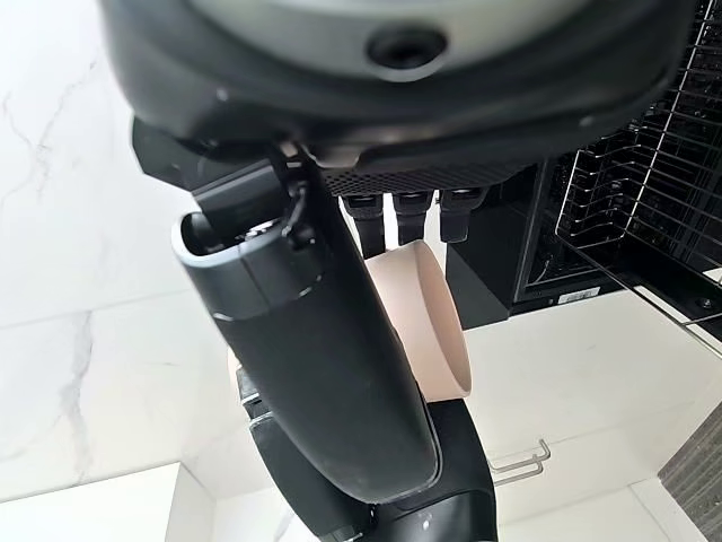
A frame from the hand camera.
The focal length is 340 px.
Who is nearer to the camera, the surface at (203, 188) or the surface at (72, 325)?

surface at (203, 188)

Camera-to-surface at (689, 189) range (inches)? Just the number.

15.8

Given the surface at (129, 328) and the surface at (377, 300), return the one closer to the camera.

surface at (377, 300)

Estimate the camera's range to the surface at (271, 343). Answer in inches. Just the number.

2.6

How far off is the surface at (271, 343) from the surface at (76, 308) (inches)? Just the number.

35.3

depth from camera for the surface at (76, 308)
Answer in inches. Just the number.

28.9

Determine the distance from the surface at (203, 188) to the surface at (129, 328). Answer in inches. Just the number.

35.3

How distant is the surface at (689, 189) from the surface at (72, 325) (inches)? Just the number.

43.8

